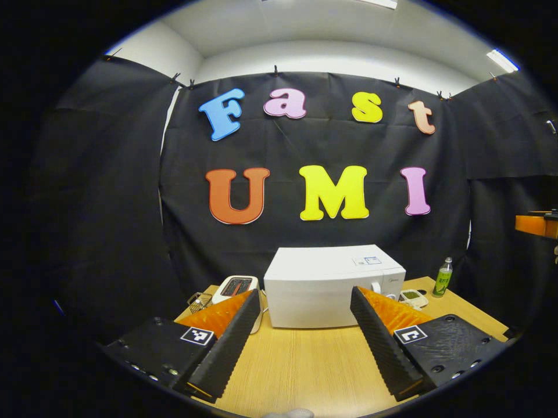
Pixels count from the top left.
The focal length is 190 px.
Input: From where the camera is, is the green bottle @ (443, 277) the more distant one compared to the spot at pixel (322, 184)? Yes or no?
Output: no
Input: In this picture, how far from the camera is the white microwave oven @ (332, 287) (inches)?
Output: 16.4 inches
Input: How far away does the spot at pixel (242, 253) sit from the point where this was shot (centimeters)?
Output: 82.0 centimeters
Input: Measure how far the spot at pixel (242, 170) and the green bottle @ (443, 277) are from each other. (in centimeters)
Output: 99.0 centimeters
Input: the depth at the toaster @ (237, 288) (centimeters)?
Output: 51.3 centimeters
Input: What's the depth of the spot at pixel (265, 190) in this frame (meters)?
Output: 0.829 meters
